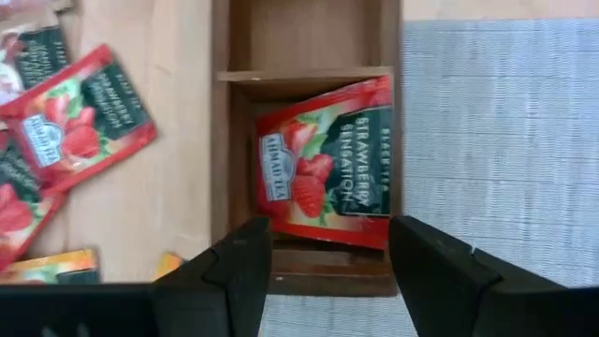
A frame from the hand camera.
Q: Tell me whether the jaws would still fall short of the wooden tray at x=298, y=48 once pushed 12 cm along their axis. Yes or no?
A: No
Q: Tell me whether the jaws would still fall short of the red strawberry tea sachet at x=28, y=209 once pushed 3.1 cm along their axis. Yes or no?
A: Yes
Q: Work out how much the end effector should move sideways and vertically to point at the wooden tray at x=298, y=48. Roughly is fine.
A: Left 1 cm, then up 6 cm
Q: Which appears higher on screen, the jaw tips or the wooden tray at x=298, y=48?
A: The wooden tray at x=298, y=48
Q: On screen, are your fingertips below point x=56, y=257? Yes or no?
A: No
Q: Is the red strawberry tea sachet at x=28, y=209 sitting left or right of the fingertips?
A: Left
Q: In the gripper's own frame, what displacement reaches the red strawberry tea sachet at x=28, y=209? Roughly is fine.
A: Left 17 cm, then down 3 cm, then forward 6 cm
